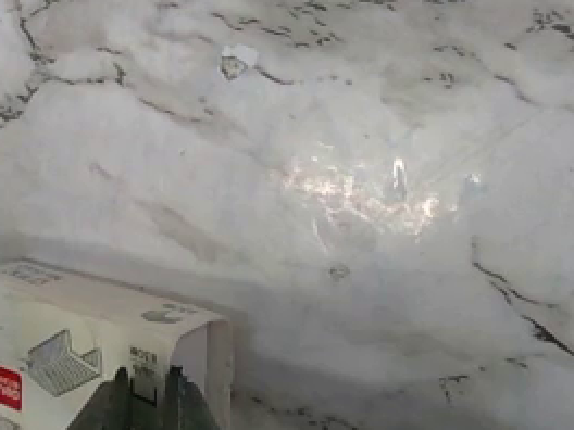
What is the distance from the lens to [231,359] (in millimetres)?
156

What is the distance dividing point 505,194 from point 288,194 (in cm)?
3.6

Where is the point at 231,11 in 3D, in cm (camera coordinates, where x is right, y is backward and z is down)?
(-0.9, -14.3, -3.3)

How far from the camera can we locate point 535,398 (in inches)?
5.17

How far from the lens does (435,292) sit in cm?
13.6

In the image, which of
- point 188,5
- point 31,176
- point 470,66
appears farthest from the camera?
point 31,176

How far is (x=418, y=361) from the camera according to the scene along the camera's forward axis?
0.458 ft

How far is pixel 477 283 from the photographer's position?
0.434 ft

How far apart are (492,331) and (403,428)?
24 millimetres

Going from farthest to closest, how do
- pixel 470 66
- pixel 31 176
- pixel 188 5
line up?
1. pixel 31 176
2. pixel 188 5
3. pixel 470 66

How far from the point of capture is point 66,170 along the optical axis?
169mm

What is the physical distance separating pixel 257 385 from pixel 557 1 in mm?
81

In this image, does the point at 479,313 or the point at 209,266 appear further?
the point at 209,266

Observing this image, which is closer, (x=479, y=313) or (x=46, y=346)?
(x=479, y=313)

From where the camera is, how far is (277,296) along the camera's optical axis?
150 mm

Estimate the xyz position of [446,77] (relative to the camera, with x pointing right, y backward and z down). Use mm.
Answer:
(23, -128, -20)

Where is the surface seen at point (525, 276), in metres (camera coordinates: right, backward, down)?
(0.034, -0.129, 0.009)

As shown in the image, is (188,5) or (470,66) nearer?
(470,66)

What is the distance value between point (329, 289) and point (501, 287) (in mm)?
28

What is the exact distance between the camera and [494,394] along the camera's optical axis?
0.441 feet

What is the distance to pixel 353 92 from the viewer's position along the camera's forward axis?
13.6cm

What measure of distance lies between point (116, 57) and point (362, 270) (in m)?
0.059
